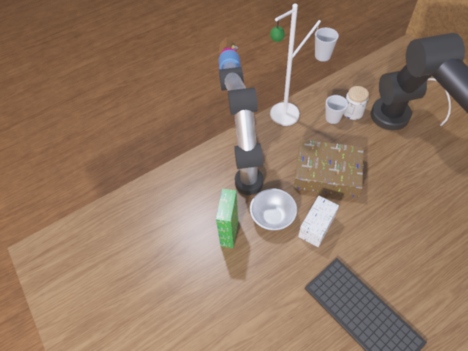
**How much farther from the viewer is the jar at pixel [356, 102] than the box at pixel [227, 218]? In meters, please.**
Approx. 0.32 meters

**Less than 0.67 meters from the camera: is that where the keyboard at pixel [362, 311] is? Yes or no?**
No

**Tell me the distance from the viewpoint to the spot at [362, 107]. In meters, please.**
Approx. 1.39 meters

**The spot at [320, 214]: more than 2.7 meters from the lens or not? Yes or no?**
No

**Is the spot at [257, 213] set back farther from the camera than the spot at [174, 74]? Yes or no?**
No

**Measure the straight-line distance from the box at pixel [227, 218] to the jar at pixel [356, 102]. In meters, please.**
Approx. 0.65 meters

